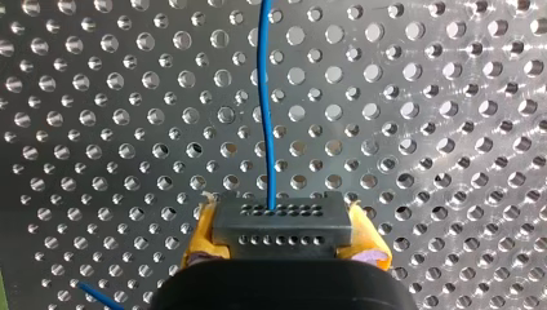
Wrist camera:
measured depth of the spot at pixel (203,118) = 8.6 inches
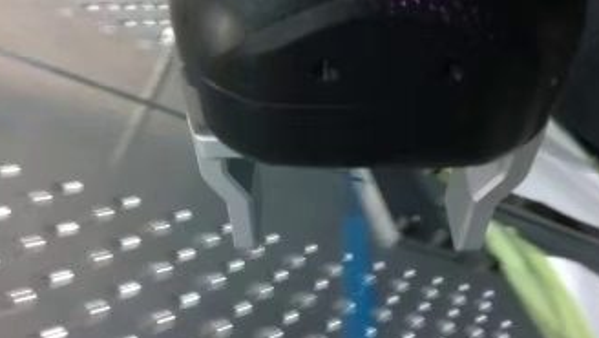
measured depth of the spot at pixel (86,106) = 9.1 inches
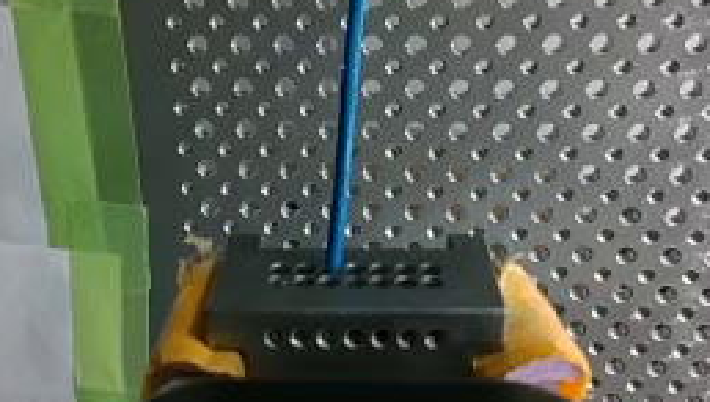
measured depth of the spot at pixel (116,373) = 17.4 inches
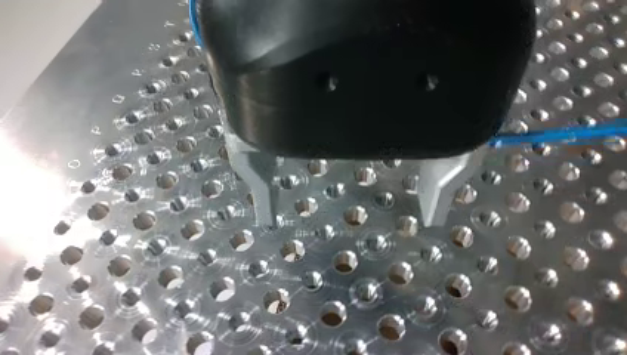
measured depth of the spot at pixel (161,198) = 7.2 inches
